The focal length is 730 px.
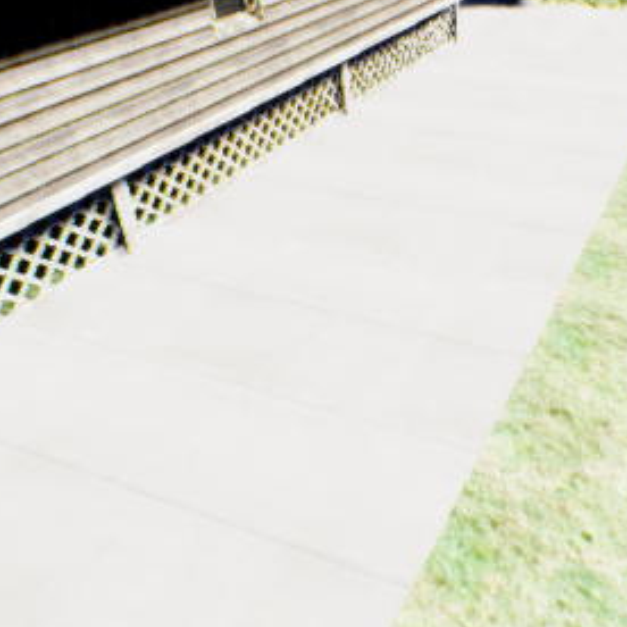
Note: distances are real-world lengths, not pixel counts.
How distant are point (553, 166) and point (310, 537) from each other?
670cm

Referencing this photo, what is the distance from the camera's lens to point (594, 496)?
17.1ft

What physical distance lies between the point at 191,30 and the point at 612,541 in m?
7.36

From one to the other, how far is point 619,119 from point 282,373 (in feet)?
25.3

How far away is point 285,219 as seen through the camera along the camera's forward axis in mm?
9423

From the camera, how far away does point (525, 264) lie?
784 cm

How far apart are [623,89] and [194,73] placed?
7.82 m

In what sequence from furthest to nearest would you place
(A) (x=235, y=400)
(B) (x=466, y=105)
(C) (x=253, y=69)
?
(B) (x=466, y=105)
(C) (x=253, y=69)
(A) (x=235, y=400)

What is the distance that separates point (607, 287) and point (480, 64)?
27.9 ft

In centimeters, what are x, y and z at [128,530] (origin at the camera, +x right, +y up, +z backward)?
(-122, -149, -573)

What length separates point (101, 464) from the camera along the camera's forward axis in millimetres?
6318

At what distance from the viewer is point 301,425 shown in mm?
6305

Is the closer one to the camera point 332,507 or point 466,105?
point 332,507

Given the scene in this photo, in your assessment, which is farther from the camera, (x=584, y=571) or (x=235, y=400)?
(x=235, y=400)

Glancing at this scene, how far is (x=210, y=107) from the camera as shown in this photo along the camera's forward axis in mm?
9594

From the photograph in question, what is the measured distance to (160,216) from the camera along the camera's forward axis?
9.48 meters

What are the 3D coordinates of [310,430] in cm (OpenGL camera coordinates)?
(3, -93, -625)

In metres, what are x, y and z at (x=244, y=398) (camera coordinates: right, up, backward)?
(-0.53, -0.70, -6.70)

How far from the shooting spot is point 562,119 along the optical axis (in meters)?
11.3

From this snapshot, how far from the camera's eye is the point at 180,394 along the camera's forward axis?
6879mm

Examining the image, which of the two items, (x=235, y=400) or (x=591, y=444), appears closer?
(x=591, y=444)

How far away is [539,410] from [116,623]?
3.36 m

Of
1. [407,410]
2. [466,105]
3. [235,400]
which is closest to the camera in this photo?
[407,410]
